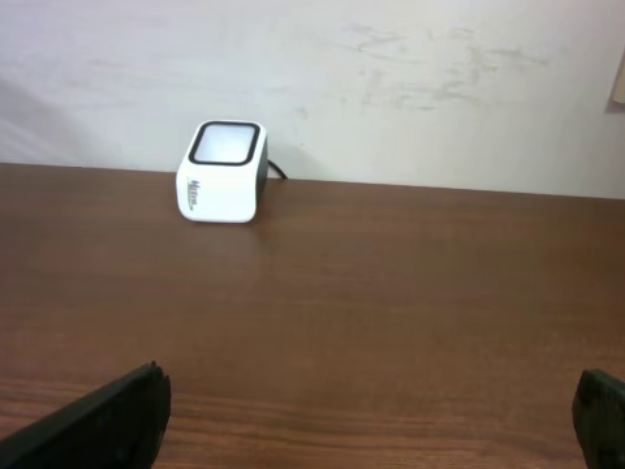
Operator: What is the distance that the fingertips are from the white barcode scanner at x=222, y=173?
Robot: 16.9 in
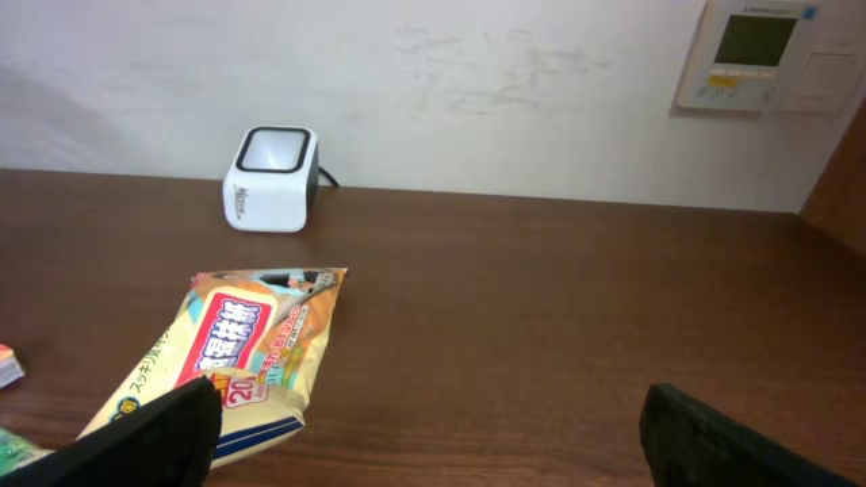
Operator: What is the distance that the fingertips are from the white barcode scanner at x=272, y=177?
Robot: 16.9 in
